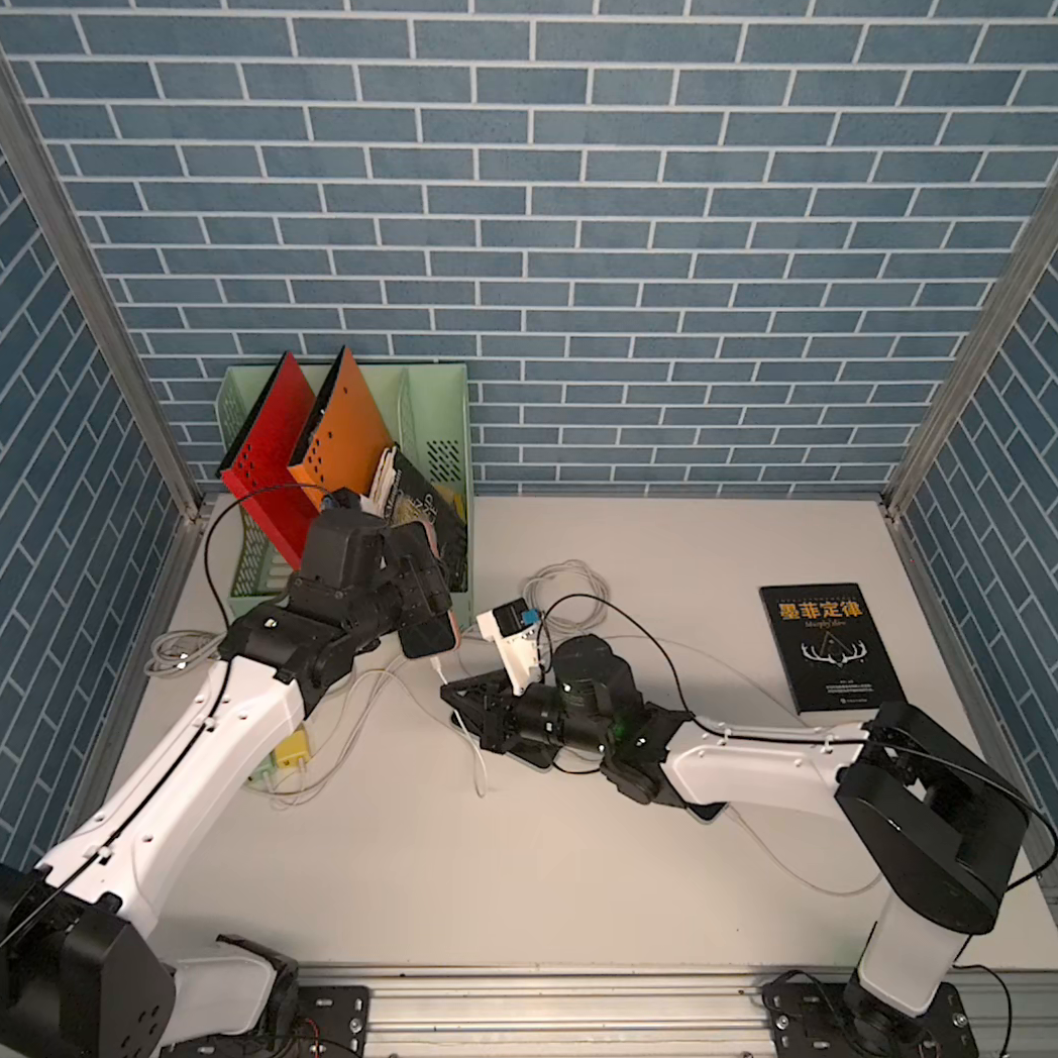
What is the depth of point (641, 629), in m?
0.816
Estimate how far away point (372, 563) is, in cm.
61.6
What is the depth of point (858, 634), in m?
1.057
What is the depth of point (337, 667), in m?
0.576
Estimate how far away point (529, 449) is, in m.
1.192
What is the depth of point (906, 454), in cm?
120.7
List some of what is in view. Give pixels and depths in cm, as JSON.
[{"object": "black book with deer", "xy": [835, 621], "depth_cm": 106.2}]
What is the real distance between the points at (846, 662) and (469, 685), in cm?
55.6
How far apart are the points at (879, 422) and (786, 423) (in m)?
0.148
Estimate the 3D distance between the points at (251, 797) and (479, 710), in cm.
31.9
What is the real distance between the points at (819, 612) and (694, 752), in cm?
54.3
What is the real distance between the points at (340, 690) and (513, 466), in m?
0.463
